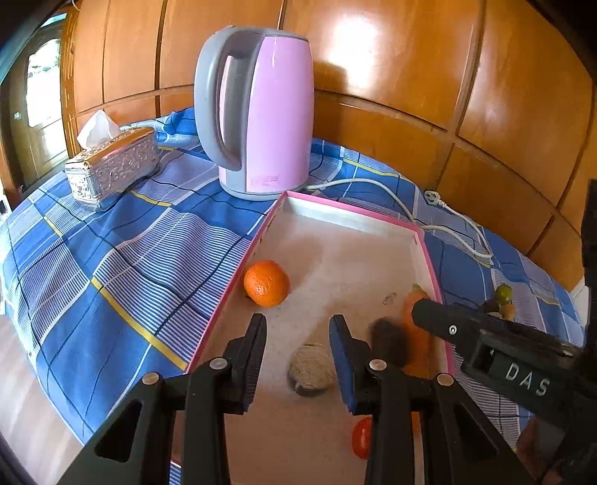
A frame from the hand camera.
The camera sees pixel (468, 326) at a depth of 8.5 centimetres.
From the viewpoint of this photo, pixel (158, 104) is 46.1 centimetres away.
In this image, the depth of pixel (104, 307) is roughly 15.4 centimetres.
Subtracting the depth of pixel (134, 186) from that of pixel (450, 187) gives 8.2 centimetres.
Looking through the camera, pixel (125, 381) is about 11.8 centimetres away.
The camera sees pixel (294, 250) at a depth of 24.4 centimetres.
